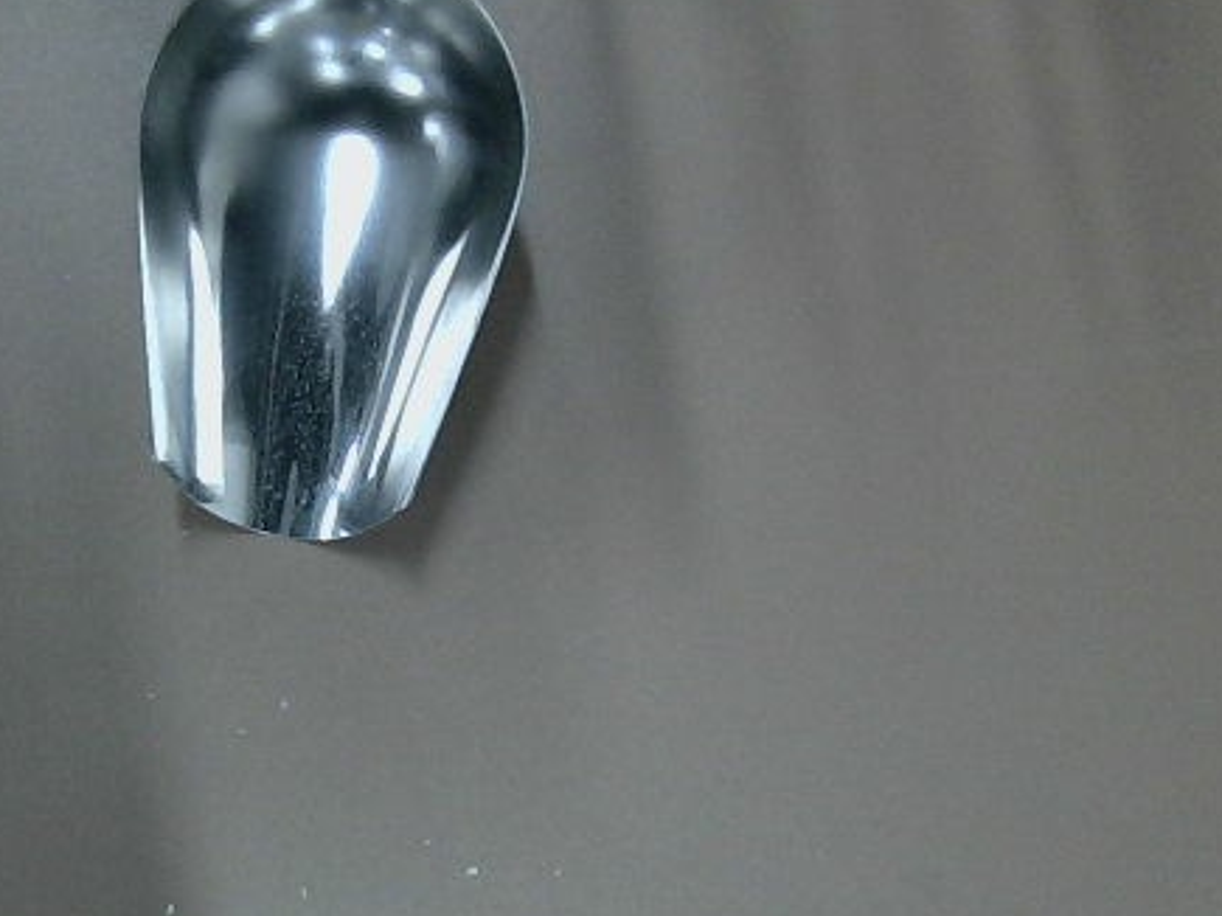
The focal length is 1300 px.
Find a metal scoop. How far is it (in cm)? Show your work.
Position in the image: (332, 110)
Opposite edges: (141, 227), (509, 227)
Size in pixels = 509 - 141 = 368 px
Actual size ≈ 9.3 cm
Distance from the camera = focal length × actual size / size in pixels = 1300 × 9.3 / 368 = 32.9 cm
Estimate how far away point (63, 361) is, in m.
0.35
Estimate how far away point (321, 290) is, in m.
0.33
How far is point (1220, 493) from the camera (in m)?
0.37
